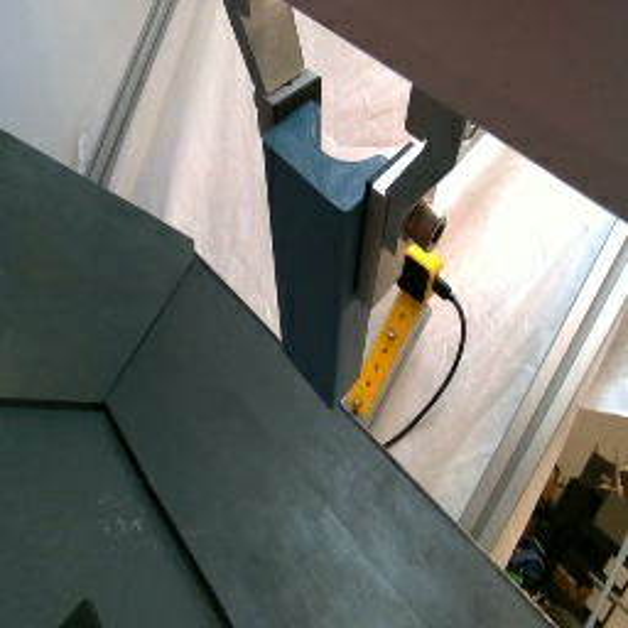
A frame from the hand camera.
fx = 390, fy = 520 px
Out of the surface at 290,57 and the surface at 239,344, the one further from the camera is the surface at 239,344.
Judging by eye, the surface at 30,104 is 81 cm from the camera.
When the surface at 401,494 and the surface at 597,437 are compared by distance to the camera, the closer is the surface at 401,494.
